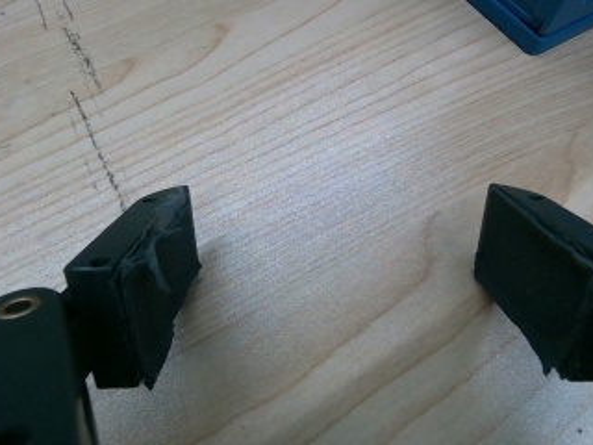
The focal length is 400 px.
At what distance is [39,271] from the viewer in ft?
0.35

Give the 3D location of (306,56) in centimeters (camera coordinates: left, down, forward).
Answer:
(-0.4, -5.6, 13.5)

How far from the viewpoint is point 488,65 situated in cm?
13.2

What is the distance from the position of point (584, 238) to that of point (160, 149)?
0.352ft

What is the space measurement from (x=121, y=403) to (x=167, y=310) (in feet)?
0.09

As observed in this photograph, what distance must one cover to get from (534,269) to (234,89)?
100mm

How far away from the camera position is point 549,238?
69mm

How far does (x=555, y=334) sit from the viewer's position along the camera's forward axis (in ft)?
0.22

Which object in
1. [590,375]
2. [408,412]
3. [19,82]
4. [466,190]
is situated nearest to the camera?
[590,375]

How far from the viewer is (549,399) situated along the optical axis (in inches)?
3.50

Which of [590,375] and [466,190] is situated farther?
[466,190]

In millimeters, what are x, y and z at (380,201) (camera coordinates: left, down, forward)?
(-24, -6, 111)

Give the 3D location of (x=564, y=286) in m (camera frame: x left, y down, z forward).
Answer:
(-0.045, 0.011, 0.066)

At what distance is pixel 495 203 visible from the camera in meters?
0.08

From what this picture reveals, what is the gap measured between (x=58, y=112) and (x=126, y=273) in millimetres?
86

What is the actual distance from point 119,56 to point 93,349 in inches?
4.10

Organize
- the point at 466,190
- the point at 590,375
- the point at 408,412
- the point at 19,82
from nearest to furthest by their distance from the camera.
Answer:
the point at 590,375
the point at 408,412
the point at 466,190
the point at 19,82

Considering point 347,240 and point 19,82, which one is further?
point 19,82

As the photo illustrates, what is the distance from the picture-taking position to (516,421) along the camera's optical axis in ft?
0.29

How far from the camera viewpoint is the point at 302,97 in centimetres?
12.7

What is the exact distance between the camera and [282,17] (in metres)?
0.14

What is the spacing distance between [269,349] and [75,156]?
81 millimetres

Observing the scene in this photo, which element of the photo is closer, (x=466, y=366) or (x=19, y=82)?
(x=466, y=366)
